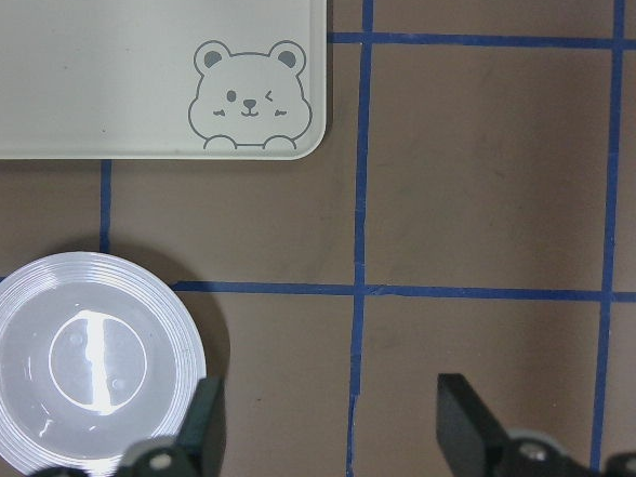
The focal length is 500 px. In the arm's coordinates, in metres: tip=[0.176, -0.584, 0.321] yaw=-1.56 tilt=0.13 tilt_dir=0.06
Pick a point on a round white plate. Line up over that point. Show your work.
Round white plate: pixel (84, 366)
Spot straight below the gripper: (308, 284)
Error right in the image ~ -0.216 m
Error up in the image ~ -0.074 m
Image right, in the arm's axes = (cos(yaw), sin(yaw)) = (cos(-1.56), sin(-1.56)) = (0.011, -1.000)
Image up, in the arm's axes = (-sin(yaw), cos(yaw)) = (1.000, 0.011)
Move = error right * image right + error up * image up = -0.216 * (0.011, -1.000) + (-0.074) * (1.000, 0.011) = (-0.076, 0.215) m
Target = tip + move = (0.176, -0.584) + (-0.076, 0.215) = (0.100, -0.369) m
Length of the move = sqrt((-0.076)**2 + 0.215**2) = 0.228 m
Lined up before moving (within 0.02 m)? 0.228 >= 0.02, so no
